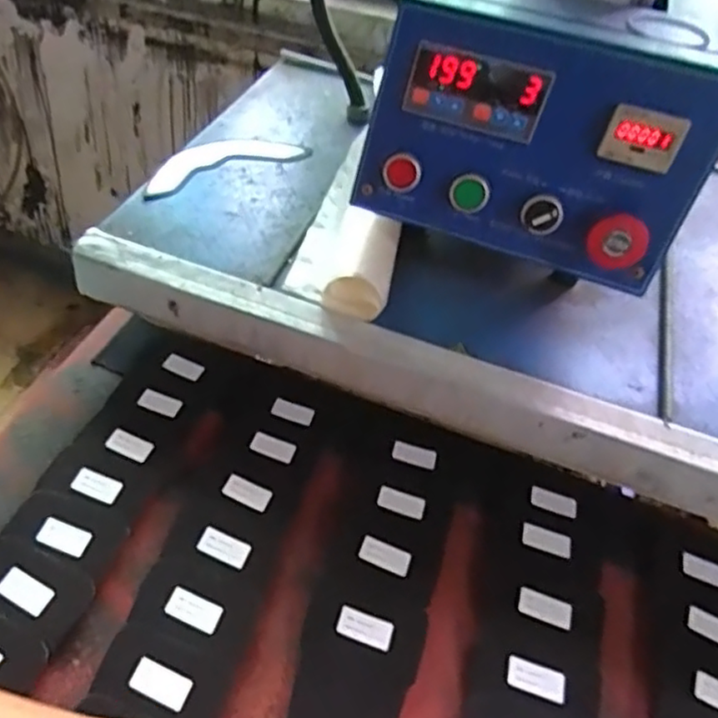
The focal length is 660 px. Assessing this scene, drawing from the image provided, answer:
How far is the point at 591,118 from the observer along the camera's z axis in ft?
1.55

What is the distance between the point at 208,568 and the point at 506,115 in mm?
406

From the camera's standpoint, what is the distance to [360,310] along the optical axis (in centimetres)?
56.3

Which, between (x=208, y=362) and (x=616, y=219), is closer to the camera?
(x=616, y=219)

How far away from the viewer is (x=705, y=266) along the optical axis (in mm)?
692

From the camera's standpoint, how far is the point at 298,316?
56.2 cm

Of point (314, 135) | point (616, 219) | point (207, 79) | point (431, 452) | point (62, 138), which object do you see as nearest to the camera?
point (616, 219)

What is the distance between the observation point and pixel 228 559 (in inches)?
20.58

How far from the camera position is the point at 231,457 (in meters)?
0.59

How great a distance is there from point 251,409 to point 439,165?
283mm

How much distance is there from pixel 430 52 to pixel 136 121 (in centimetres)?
119.7

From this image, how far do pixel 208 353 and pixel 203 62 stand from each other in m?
0.89

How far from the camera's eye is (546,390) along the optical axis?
539 mm

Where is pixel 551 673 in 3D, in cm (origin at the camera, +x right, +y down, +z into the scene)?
(14.0, 23.3, 51.0)

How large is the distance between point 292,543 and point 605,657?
0.25 meters

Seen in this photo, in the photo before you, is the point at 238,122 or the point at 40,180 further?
the point at 40,180

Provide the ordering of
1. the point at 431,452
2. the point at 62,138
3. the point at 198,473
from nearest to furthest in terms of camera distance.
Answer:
the point at 198,473 < the point at 431,452 < the point at 62,138

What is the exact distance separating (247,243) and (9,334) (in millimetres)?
1469

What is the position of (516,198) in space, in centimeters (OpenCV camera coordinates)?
(11.6, -12.1, 51.3)

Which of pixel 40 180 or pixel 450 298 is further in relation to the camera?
pixel 40 180

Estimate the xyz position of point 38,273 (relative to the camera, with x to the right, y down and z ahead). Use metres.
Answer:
(-0.938, -0.251, 1.828)

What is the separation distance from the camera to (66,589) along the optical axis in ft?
1.57

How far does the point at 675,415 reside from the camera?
55.8 cm
